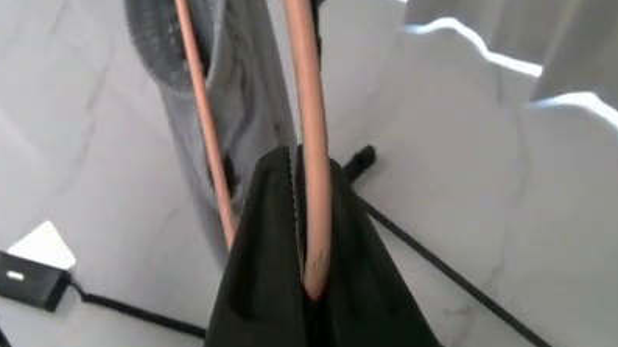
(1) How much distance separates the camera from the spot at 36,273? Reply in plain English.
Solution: Approximately 43.3 in.
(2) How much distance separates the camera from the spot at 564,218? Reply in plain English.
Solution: Approximately 46.6 in.
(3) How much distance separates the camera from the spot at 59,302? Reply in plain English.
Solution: Approximately 43.4 in.
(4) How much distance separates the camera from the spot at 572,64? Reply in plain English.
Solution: Approximately 49.1 in.
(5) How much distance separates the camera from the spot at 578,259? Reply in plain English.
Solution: Approximately 44.6 in.
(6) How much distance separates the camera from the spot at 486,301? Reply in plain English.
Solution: Approximately 42.7 in.
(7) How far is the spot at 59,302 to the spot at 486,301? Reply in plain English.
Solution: About 37.1 in, straight-line.
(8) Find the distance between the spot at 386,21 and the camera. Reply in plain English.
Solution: It's roughly 60.5 in from the lens.
